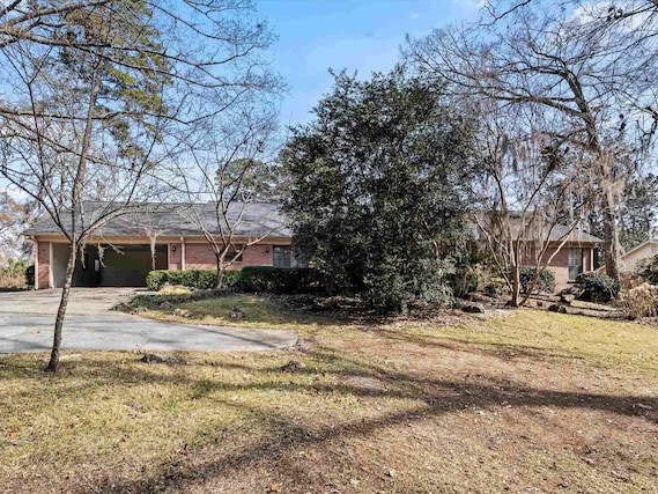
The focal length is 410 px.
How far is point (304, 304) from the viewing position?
32.6 feet

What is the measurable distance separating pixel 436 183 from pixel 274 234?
10555 mm

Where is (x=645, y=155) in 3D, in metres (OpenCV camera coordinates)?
(5.16, -1.49, 6.81)

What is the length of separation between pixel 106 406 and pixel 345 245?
5601mm

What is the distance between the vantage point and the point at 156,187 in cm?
555

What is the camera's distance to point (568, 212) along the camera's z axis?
1026 centimetres

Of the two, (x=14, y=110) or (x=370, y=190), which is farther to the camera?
(x=370, y=190)

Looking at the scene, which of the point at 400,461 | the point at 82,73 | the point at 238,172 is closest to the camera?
the point at 400,461

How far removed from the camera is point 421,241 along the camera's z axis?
324 inches

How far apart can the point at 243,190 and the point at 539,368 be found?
10.5m

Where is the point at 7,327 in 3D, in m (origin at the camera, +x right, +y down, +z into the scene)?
(-5.21, 1.31, 6.45)

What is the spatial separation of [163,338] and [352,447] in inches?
166

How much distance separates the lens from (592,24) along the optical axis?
5711 millimetres

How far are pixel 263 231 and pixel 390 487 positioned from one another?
15505 mm

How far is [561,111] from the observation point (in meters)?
9.69

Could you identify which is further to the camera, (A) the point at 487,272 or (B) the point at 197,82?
(A) the point at 487,272

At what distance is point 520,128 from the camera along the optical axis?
9419mm

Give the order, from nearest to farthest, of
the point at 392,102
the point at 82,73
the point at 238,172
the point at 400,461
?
the point at 400,461, the point at 82,73, the point at 392,102, the point at 238,172

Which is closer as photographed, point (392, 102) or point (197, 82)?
point (197, 82)

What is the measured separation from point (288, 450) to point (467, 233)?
7164mm

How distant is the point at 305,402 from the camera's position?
3743mm

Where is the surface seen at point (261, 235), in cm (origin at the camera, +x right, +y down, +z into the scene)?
(-283, -49, 1706)

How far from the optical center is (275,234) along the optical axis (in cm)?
1758
